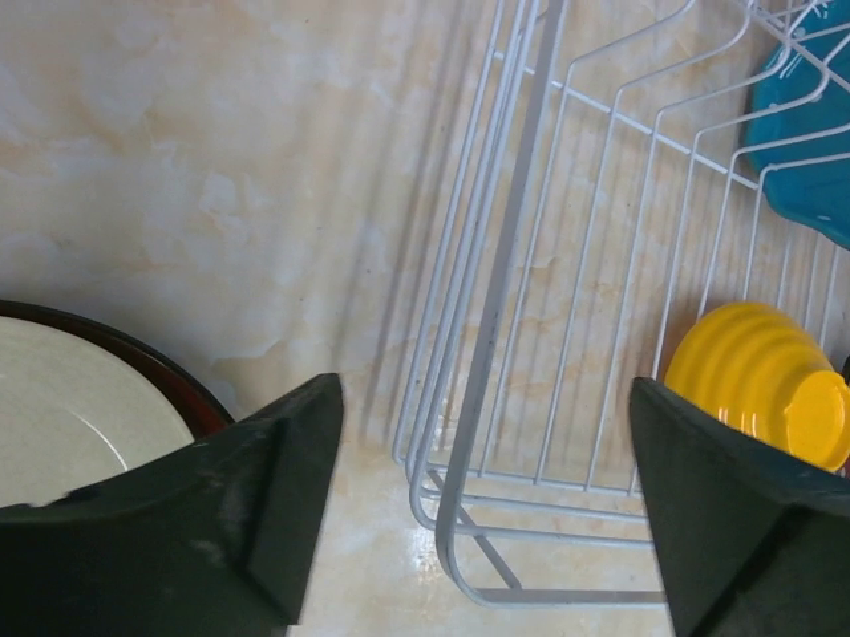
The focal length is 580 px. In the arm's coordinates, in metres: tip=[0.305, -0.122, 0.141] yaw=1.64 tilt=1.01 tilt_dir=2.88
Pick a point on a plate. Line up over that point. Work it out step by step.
Plate: pixel (40, 417)
Going straight down, the gripper lands at: (356, 376)
Gap right in the image: about -0.115 m
Gap up in the image: about -0.011 m
Image right, in the arm's axes = (cos(yaw), sin(yaw)) = (cos(1.64), sin(1.64)) = (-0.069, 0.998)
Image up, in the arm's axes = (-sin(yaw), cos(yaw)) = (-0.998, -0.069)
Move = gap right * image right + gap up * image up = -0.115 * (-0.069, 0.998) + (-0.011) * (-0.998, -0.069) = (0.019, -0.114) m
New position = tip + move = (0.305, -0.122) + (0.019, -0.114) = (0.324, -0.236) m
Distance to move = sqrt(0.019^2 + (-0.114)^2) = 0.116 m
Lined up to begin with (within 0.02 m)? 0.116 >= 0.02, so no
